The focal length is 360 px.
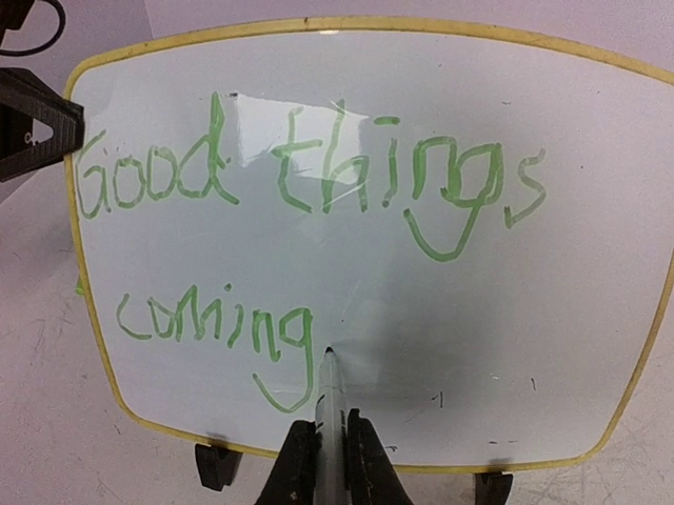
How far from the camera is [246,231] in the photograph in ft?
0.465

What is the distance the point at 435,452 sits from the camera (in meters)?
0.160

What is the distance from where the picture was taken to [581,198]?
0.115 metres

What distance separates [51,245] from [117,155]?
1.043 ft

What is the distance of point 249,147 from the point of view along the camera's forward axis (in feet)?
0.434

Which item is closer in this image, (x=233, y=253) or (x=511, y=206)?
(x=511, y=206)

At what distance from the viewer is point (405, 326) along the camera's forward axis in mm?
142

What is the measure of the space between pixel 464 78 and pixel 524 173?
41 millimetres

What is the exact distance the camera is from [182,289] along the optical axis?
0.507 ft

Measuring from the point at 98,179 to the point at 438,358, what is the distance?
17.5 cm

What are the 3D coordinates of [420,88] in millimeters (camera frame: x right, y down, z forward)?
(33, -57, 116)

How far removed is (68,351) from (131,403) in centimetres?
12.6

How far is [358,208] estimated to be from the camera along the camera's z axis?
132mm

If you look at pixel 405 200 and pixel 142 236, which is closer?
pixel 405 200

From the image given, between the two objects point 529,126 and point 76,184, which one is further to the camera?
point 76,184

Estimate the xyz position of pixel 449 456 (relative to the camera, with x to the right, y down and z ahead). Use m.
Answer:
(0.062, 0.105, 0.159)

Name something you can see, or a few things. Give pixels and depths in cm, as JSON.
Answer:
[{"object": "marker", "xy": [331, 391], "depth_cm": 11.0}]

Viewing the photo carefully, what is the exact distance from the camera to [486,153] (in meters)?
0.118
